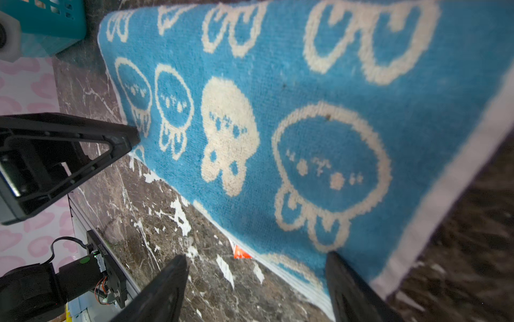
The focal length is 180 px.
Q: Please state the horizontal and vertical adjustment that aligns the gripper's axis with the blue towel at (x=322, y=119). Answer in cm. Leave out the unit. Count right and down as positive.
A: 3.0, -6.8
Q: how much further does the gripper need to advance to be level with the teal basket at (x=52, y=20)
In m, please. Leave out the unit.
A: 0.220
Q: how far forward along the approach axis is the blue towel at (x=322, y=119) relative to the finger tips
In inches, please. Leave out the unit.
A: 0.6
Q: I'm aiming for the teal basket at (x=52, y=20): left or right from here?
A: left
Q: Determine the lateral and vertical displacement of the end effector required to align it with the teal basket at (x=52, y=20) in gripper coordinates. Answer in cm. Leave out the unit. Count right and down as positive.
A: -25.5, -13.4
